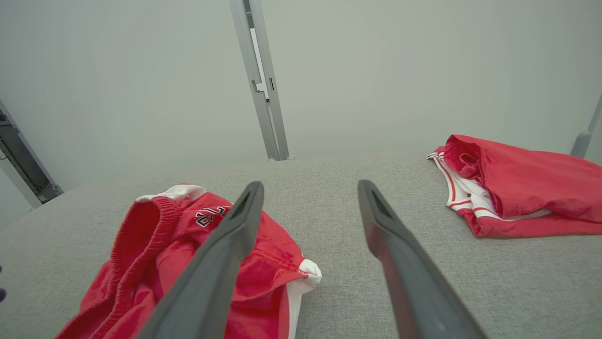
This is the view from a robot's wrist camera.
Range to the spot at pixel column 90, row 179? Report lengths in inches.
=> 37.6
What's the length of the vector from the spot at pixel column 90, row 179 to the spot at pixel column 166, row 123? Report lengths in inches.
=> 18.8
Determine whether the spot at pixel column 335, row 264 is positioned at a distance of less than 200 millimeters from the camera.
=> no
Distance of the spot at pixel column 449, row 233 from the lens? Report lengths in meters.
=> 0.255
